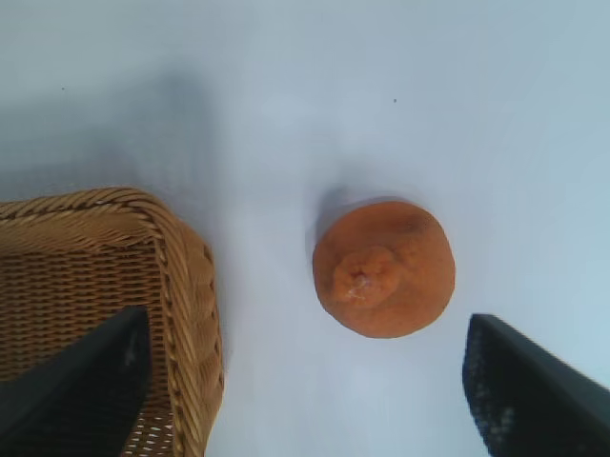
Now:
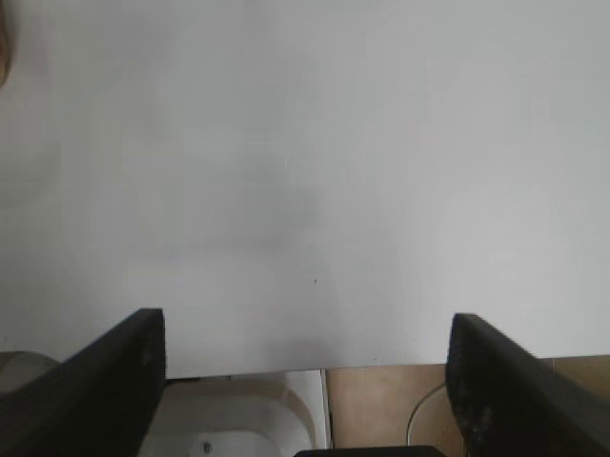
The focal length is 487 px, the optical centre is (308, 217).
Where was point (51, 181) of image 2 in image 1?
out of view
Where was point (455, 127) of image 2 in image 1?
out of view
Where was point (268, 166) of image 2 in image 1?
out of view
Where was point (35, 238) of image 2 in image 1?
out of view
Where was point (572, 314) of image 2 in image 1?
out of view
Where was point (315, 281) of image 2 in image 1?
out of view
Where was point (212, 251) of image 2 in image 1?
out of view
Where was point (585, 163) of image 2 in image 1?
out of view
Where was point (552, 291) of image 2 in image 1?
out of view
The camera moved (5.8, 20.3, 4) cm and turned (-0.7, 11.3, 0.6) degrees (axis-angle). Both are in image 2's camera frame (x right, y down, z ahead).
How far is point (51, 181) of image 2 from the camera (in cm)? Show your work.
Match in image 1: out of view, so can't triangulate
Depth by eye: about 29.3 cm
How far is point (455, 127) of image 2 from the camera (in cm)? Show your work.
Match in image 1: out of view, so can't triangulate
Depth by eye: about 27.9 cm
